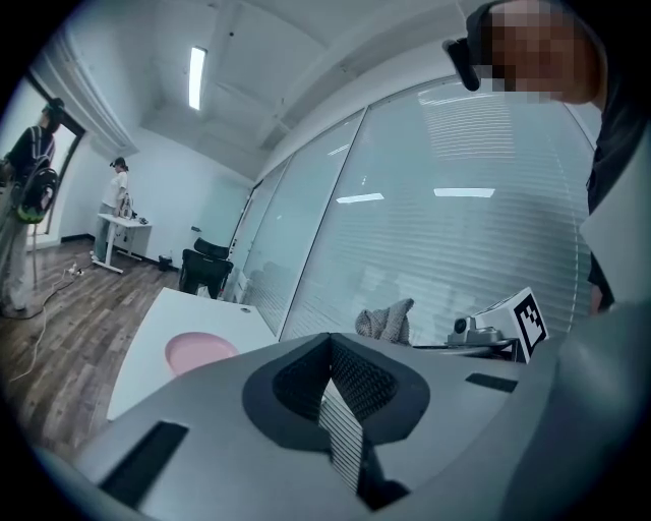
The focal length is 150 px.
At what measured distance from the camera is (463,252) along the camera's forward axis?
33.1 cm

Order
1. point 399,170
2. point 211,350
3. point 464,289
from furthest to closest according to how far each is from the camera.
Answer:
point 399,170 → point 211,350 → point 464,289

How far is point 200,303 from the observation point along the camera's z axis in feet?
2.377

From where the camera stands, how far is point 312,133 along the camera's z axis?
1.423 m

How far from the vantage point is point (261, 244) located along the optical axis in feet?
4.466

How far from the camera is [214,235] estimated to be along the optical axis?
2.777 metres

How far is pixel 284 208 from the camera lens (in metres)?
1.254

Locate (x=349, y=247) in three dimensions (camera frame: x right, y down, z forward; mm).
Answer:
(87, -48, 620)

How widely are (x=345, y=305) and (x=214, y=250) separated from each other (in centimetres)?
134.0

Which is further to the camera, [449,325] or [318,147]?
[318,147]

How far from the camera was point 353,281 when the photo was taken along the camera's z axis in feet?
1.822

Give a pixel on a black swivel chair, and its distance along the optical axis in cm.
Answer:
(206, 270), 131.6 cm

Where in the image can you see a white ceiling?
(275, 52)

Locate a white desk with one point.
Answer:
(124,220)

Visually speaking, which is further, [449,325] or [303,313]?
[303,313]

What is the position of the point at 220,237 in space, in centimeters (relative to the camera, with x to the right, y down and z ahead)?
(-229.0, -46.5, 286.7)

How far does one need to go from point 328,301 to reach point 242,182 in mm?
3584

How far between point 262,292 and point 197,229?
2743 mm

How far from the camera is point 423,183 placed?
46.1 cm

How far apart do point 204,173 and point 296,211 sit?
3.009 metres
